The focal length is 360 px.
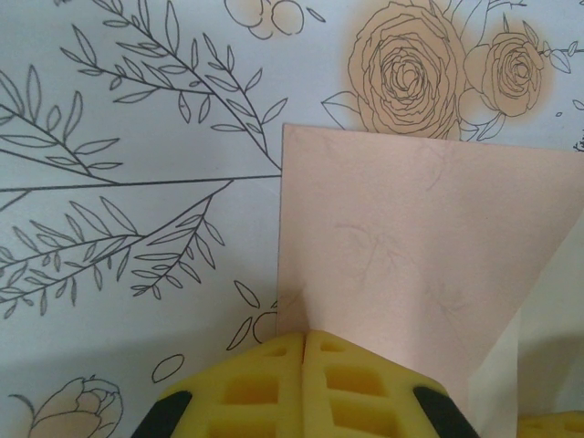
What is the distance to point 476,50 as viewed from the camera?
4.18 inches

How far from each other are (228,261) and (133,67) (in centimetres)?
4.7

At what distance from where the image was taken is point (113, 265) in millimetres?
76

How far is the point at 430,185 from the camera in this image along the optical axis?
0.340 ft

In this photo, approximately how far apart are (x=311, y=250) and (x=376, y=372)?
0.033 meters

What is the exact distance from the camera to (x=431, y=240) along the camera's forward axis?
105 mm

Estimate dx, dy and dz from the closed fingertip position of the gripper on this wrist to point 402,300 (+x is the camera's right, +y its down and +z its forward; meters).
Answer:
(0.030, -0.011, 0.010)

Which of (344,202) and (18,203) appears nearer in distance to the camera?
(18,203)

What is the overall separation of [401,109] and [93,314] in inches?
3.60

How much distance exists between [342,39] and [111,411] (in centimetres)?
10.4

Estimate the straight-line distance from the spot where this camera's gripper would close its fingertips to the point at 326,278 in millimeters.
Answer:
20

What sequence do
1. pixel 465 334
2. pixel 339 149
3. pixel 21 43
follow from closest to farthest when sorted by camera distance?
pixel 21 43, pixel 339 149, pixel 465 334

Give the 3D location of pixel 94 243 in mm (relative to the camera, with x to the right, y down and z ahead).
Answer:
(-42, 5, 74)

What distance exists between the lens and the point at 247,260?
3.40 inches

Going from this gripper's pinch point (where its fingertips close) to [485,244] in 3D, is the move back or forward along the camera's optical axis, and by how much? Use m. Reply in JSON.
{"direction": "forward", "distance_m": 0.019}

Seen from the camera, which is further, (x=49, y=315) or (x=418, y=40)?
(x=418, y=40)

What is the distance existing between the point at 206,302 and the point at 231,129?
0.041 metres

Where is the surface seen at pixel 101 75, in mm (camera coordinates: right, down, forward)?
(-39, -29, 71)

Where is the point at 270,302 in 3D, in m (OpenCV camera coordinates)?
(-0.006, 0.021, 0.090)

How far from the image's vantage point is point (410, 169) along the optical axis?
0.331 feet

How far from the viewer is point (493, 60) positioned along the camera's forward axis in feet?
0.358

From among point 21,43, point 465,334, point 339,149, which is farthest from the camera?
point 465,334

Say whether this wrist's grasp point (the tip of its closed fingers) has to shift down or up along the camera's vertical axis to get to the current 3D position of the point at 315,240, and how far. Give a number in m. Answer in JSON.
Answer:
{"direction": "up", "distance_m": 0.029}

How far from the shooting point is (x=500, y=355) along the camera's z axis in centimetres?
12.2

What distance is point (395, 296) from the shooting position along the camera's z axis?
10.2 cm

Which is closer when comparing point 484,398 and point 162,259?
point 162,259
